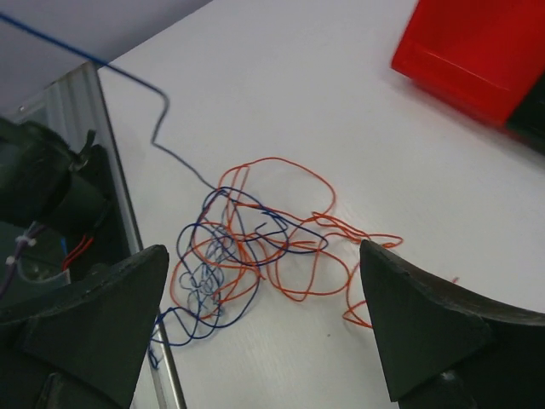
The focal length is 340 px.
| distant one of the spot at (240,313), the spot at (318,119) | The spot at (318,119) |
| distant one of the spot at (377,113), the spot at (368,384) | The spot at (377,113) |
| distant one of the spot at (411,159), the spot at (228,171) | The spot at (228,171) |
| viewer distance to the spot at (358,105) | 357 millimetres |
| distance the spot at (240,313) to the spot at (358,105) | 242 millimetres |
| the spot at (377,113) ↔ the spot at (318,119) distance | 62 millimetres |
